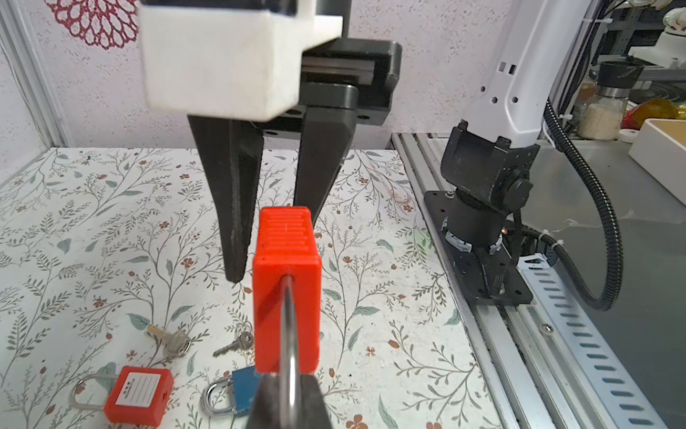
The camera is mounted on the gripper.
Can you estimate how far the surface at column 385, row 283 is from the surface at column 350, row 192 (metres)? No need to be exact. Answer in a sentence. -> The vector from the surface at column 350, row 192 to the surface at column 385, row 283 has a length of 0.19 m.
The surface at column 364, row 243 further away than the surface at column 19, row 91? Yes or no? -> no
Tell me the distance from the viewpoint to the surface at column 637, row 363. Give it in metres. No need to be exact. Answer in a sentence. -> The camera sees the surface at column 637, row 363 at a depth of 0.39 m.
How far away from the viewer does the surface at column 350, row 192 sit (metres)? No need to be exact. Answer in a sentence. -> The surface at column 350, row 192 has a depth from the camera of 0.58 m.
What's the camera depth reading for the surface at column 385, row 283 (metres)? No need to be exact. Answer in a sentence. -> The z-distance from the camera to the surface at column 385, row 283 is 0.44 m.
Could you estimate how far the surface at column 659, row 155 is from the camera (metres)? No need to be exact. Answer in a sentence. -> In camera coordinates, the surface at column 659, row 155 has a depth of 0.65 m.
